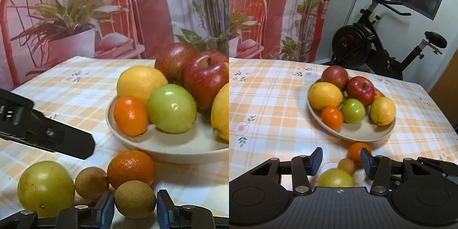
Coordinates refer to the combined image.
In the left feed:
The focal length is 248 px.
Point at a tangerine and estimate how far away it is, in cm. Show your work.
Location: (131, 168)
Opposite edges: (107, 170), (155, 167)
Apparent span = sqrt((155 - 107)^2 + (170 - 167)^2) = 48 px
Real span: about 3.7 cm
Distance from the camera = focal length * real span / apparent span = 248 * 3.7 / 48 = 19.1 cm
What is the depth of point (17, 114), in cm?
10.7
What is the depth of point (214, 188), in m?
0.18
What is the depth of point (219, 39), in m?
0.83
